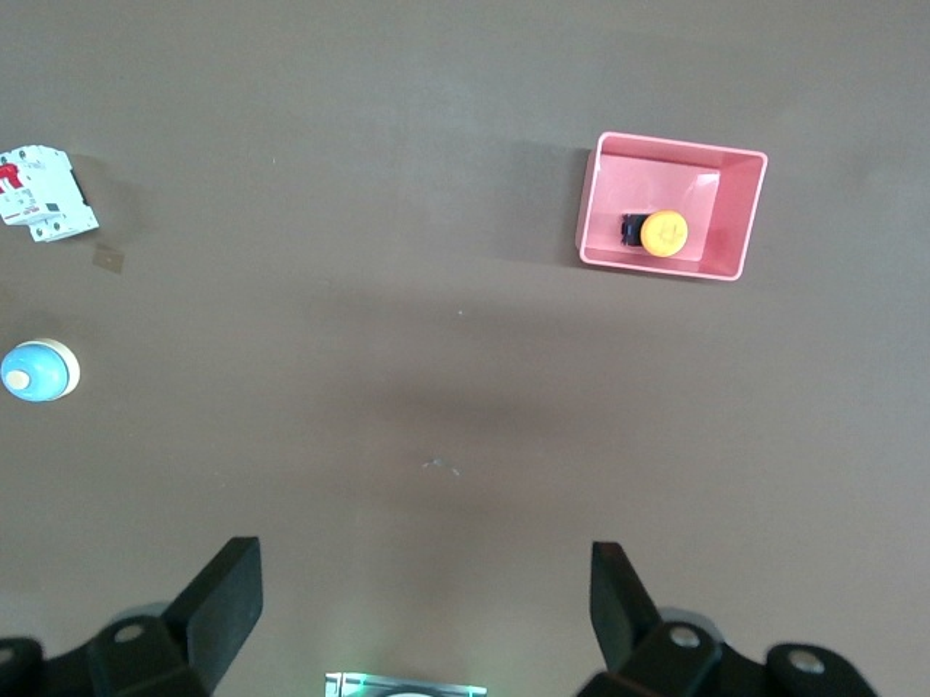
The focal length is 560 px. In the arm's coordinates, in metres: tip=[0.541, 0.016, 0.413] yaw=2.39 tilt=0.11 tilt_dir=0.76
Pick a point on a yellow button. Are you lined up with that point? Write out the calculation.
Yellow button: pixel (663, 233)
Where the gripper would land: (456, 318)
Offset right in the image ≈ 0.178 m
Offset up in the image ≈ 0.085 m
Image right, in the arm's axes = (cos(yaw), sin(yaw)) = (cos(2.39), sin(2.39)) = (-0.731, 0.683)
Image up, in the arm's axes = (-sin(yaw), cos(yaw)) = (-0.683, -0.731)
Move = offset right × image right + offset up × image up = 0.178 × (-0.731, 0.683) + 0.085 × (-0.683, -0.731) = (-0.188, 0.059) m
Target = tip + move = (0.541, 0.016) + (-0.188, 0.059) = (0.353, 0.075) m
Distance to move = √((-0.188)² + 0.059²) = 0.197 m
Lined up (within 0.02 m)? 0.197 ≥ 0.02, so no
